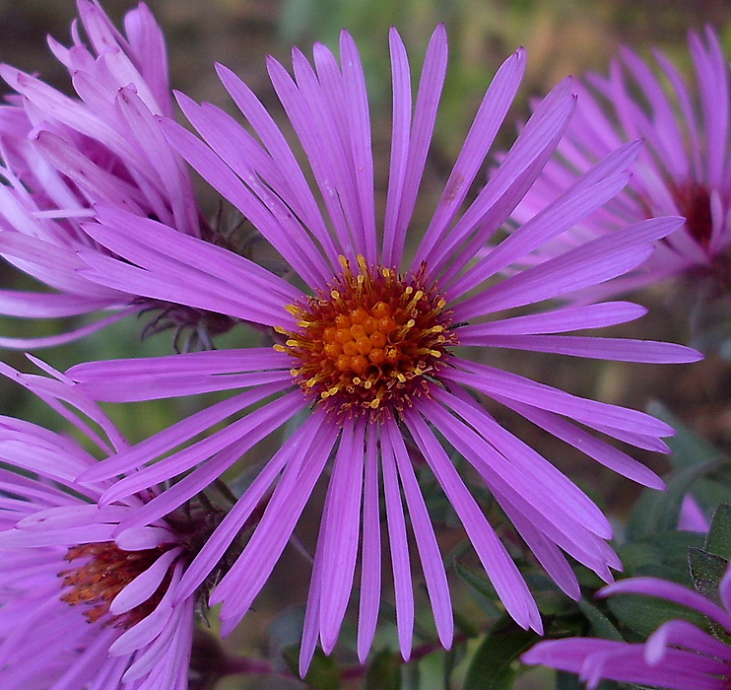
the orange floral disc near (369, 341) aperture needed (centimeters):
1
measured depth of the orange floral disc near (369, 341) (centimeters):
8
